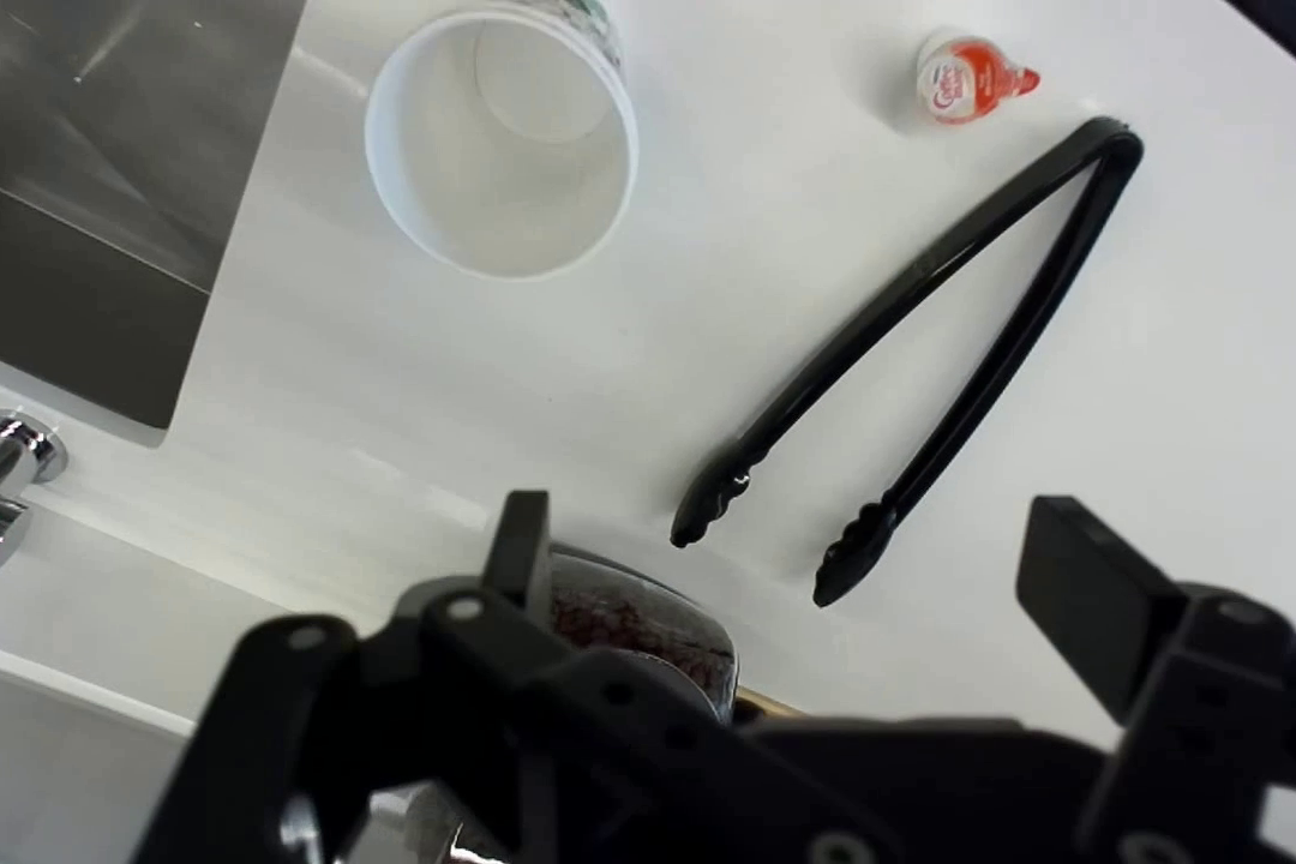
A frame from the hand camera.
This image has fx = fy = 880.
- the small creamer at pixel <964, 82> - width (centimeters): 3.7
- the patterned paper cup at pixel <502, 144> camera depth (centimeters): 37.1
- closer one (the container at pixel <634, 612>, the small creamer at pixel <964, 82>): small creamer
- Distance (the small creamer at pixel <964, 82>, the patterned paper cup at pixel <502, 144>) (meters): 0.188
